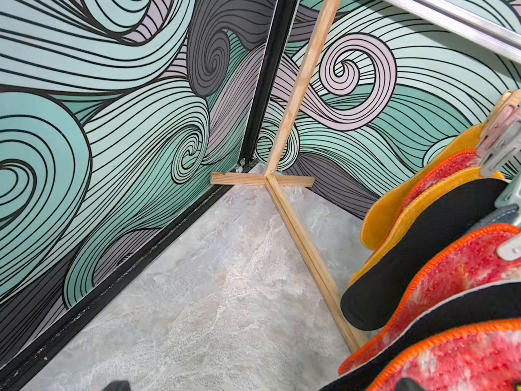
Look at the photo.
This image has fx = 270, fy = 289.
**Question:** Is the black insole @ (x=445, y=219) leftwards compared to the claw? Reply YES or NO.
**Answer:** NO

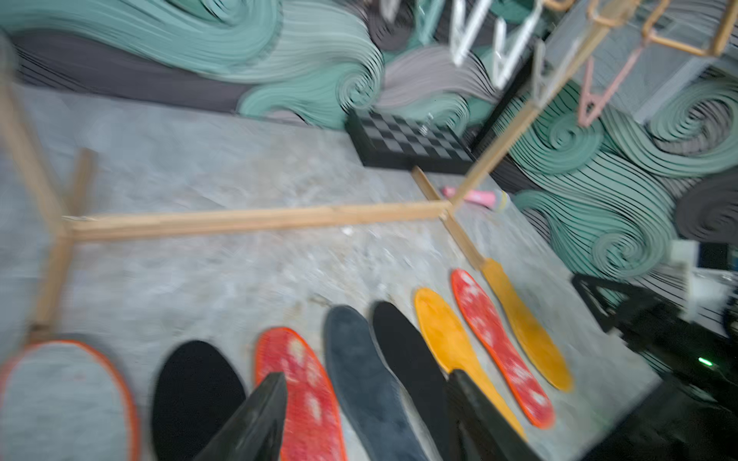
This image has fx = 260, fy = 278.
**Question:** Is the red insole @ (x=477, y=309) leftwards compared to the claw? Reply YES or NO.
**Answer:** NO

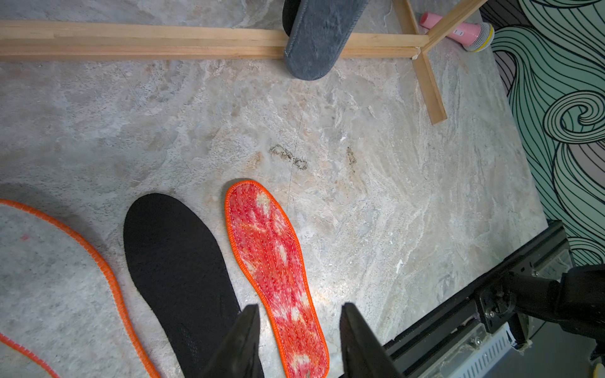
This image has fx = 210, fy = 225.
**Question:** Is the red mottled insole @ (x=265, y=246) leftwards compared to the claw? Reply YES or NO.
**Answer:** YES

